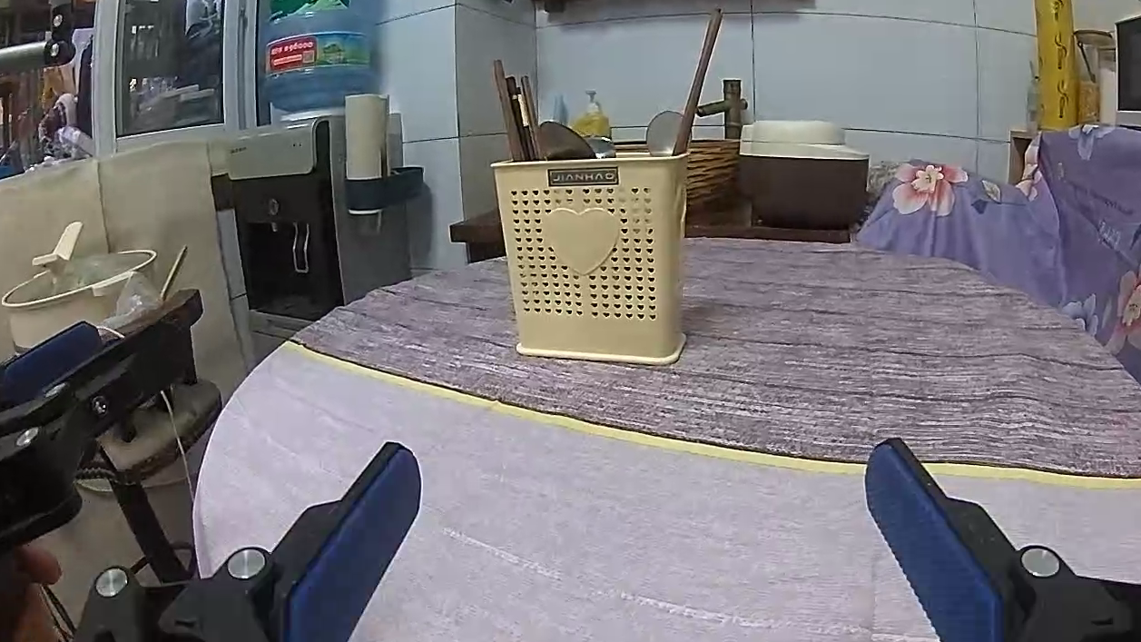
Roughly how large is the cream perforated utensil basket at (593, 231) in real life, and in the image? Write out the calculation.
Actual span ≈ 15.2 cm
Edges: (589, 159), (593, 358)
Span in the image = √((593 − 589)² + (358 − 159)²) = 199 px
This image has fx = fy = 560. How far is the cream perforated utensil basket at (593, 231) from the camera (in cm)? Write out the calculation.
Depth = focal length × actual span ÷ span in the image = 560 × 15.2 ÷ 199 = 42.8 cm
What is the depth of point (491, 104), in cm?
124.7
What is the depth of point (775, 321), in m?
0.494
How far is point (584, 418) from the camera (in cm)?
34.5
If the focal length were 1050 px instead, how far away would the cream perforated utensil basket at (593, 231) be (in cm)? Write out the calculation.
Depth = focal length × actual span ÷ span in the image = 1050 × 15.2 ÷ 199 = 80.2 cm
